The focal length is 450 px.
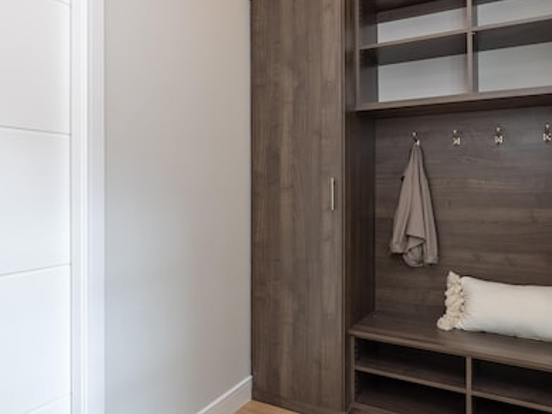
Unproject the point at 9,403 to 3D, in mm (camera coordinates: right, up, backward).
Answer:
(-837, -615, -1362)

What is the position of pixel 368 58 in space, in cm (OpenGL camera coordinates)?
(51, 83, -249)

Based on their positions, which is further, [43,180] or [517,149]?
[517,149]

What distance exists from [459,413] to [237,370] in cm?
112

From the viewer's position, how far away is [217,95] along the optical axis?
225cm

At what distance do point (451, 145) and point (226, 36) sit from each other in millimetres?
1393

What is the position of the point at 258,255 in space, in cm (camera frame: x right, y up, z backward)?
(-10, -27, -251)

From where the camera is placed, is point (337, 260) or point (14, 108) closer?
point (14, 108)

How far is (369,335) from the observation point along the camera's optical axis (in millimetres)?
2297

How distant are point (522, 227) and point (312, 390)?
4.60ft

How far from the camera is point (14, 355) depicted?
137 centimetres

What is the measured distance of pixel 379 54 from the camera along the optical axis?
8.28ft

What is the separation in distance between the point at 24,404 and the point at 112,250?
0.57 metres

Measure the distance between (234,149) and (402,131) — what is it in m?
1.02

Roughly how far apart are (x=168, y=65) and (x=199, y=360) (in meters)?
1.39

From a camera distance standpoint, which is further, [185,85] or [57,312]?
[185,85]

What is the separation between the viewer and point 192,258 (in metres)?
2.09

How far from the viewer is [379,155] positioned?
274cm

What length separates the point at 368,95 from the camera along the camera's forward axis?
255 cm

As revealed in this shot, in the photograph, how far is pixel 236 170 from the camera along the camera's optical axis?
2.41 metres

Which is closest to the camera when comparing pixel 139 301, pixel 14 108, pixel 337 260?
pixel 14 108

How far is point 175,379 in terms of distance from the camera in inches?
78.8

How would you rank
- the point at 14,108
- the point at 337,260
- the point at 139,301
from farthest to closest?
the point at 337,260 → the point at 139,301 → the point at 14,108
